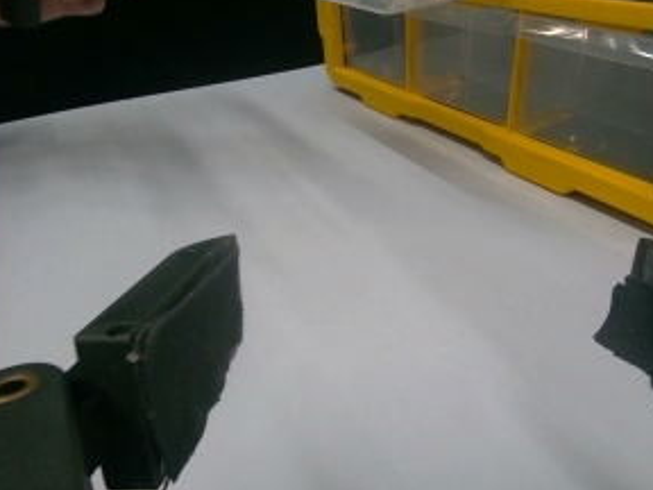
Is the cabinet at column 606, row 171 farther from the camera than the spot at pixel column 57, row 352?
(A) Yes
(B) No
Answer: A
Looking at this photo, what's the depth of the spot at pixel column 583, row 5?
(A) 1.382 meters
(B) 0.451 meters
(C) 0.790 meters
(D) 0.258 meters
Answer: D
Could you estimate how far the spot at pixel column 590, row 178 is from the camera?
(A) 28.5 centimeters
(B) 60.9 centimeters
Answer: A
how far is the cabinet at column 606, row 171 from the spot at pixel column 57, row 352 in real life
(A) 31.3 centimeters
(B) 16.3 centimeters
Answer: A
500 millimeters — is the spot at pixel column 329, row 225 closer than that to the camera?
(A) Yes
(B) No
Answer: A
